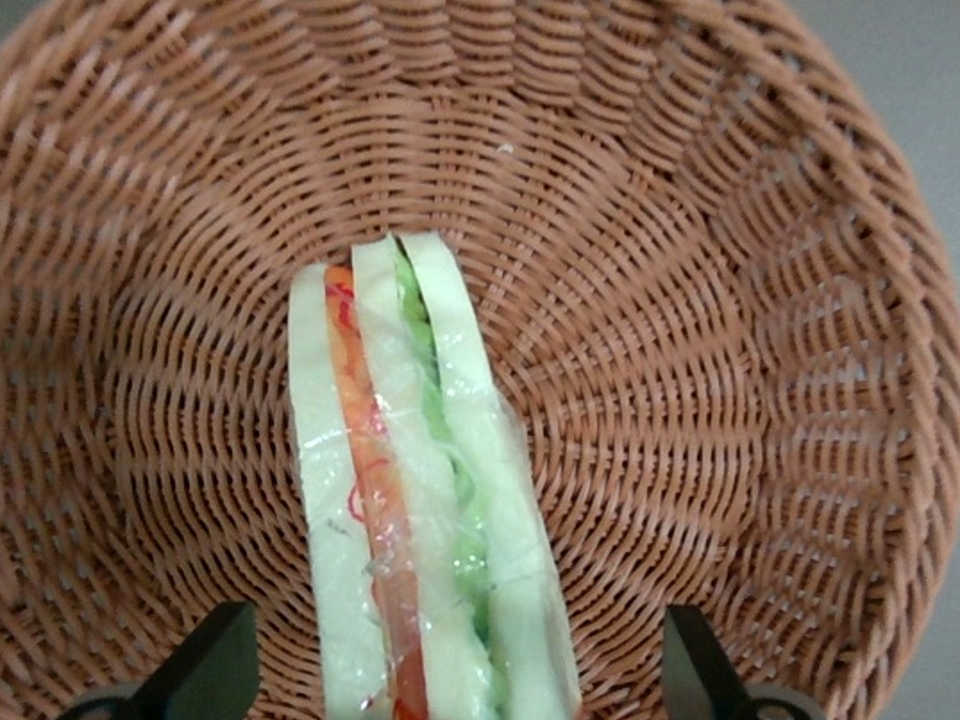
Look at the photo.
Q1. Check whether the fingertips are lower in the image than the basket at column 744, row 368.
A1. Yes.

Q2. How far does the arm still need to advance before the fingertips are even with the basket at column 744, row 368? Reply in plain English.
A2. Roughly 2.7 inches ahead of the tips.

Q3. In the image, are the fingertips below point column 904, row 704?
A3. No.

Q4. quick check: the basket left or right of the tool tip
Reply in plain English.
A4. Right, judging by the image.

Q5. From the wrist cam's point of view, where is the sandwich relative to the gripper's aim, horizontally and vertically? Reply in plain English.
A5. Translate 0.2 inches to the left and 0.9 inches up.

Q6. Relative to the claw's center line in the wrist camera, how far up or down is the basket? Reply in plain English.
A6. Roughly 2.0 inches up.

